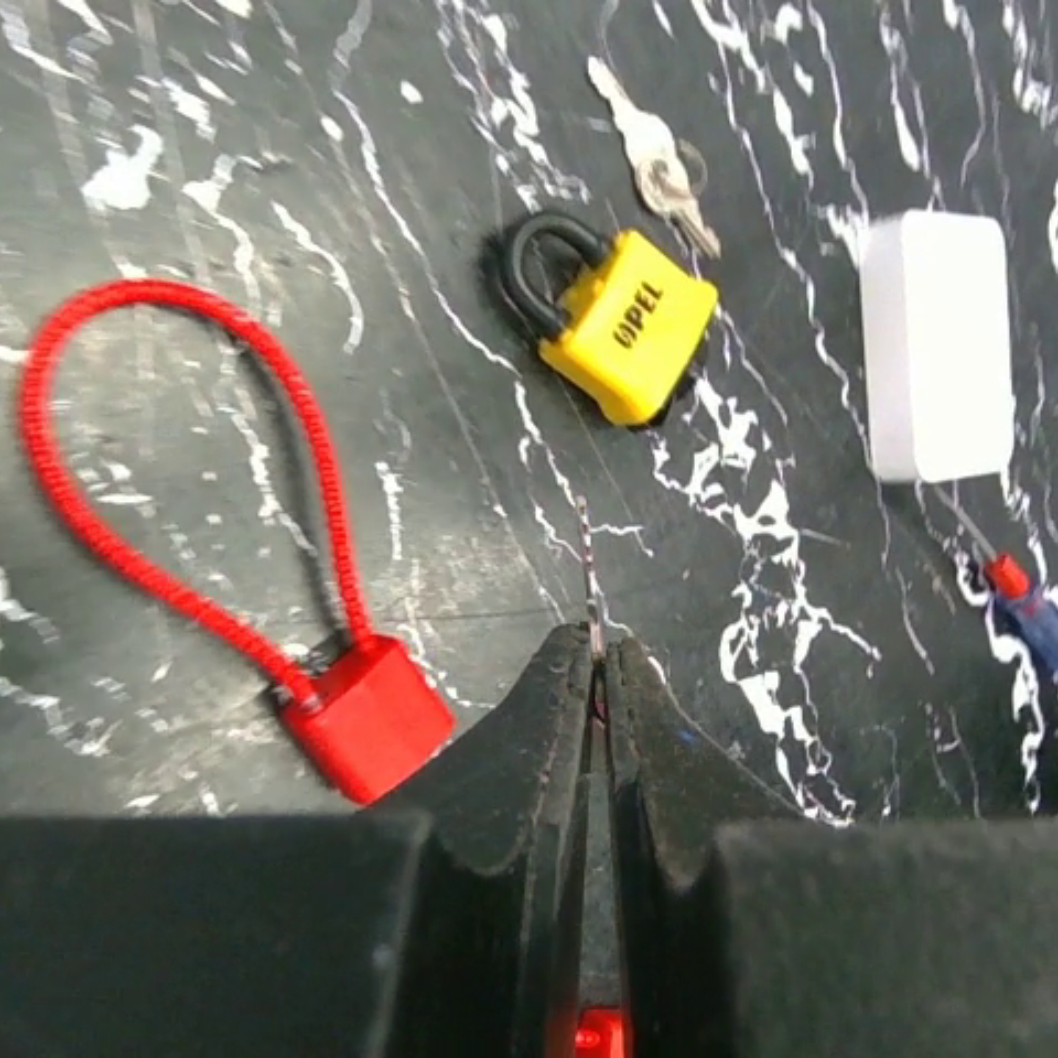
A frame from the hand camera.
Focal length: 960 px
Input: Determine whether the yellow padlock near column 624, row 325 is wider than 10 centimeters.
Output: Nope
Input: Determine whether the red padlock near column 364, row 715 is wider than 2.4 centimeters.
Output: Yep
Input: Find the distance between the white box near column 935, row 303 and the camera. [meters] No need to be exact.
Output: 0.37 meters from the camera.
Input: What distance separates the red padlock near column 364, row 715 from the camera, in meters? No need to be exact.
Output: It's roughly 0.24 meters from the lens.
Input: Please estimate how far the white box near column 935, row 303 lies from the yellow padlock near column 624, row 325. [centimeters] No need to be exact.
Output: The distance is about 16 centimeters.
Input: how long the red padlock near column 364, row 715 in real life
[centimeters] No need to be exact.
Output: It's about 13 centimeters long.
